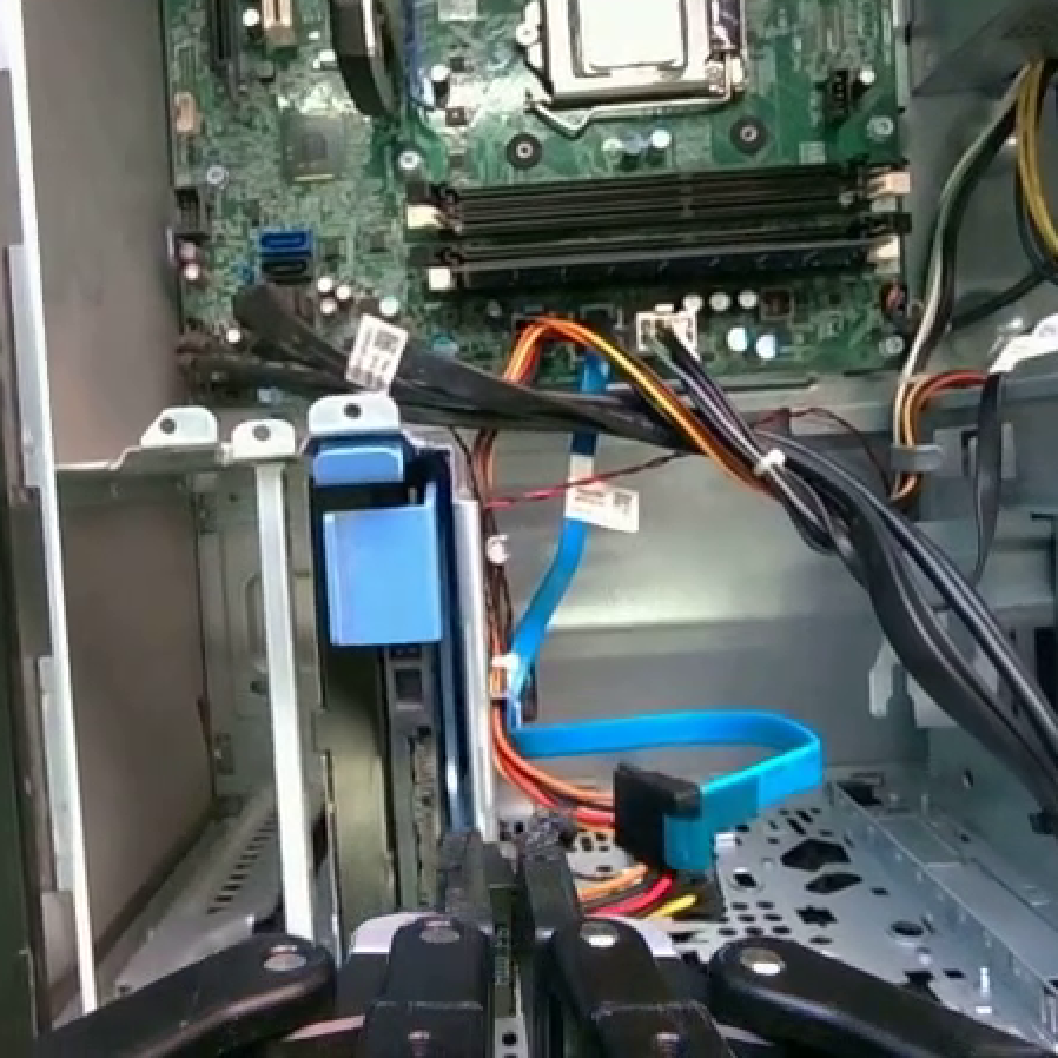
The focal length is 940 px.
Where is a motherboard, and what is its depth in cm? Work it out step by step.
Location: (458, 133)
Endpoints: (173, 153), (901, 153)
Apparent span = 901 - 173 = 728 px
Actual span ≈ 24.4 cm
Depth = focal length · actual span / apparent span = 940 · 24.4 / 728 = 31.5 cm
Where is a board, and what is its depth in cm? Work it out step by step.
Location: (274, 149)
Endpoints: (173, 147), (898, 147)
Apparent span = 898 - 173 = 725 px
Actual span ≈ 24.4 cm
Depth = focal length · actual span / apparent span = 940 · 24.4 / 725 = 31.6 cm
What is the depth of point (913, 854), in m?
0.285
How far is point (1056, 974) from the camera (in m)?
0.213
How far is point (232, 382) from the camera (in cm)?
31.3
